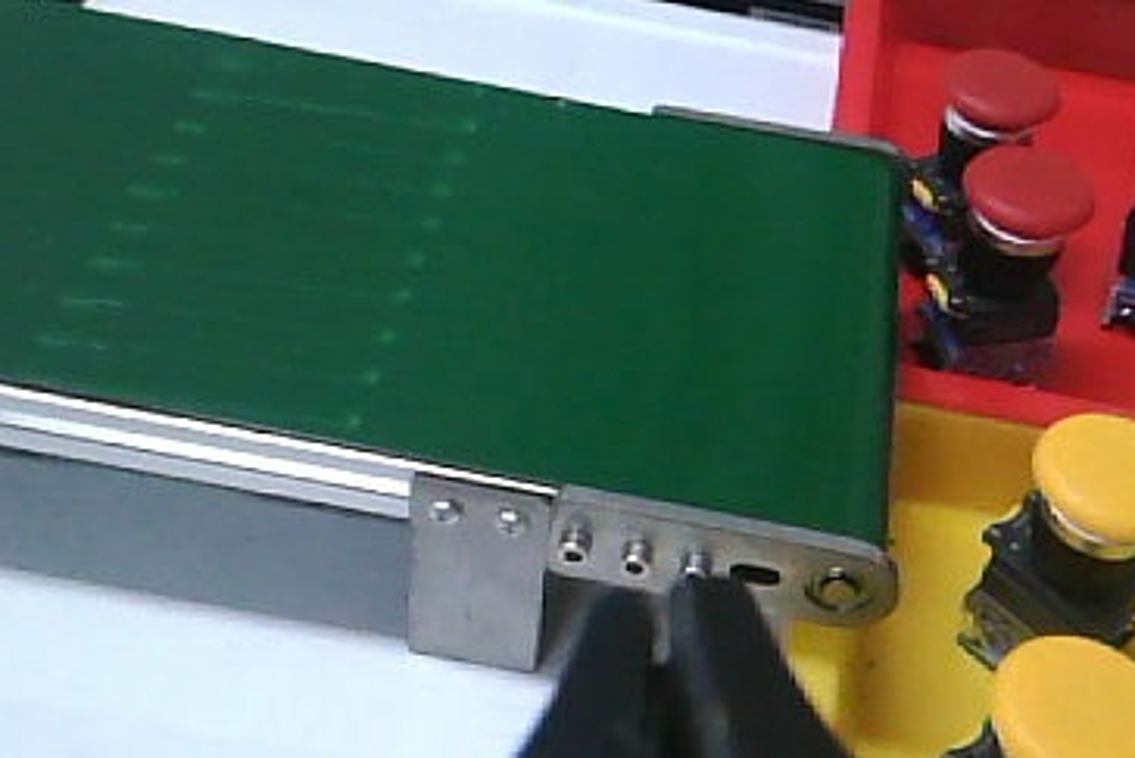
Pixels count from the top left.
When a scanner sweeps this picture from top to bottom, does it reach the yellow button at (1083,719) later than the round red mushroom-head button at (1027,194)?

Yes

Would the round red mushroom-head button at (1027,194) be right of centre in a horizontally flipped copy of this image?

No

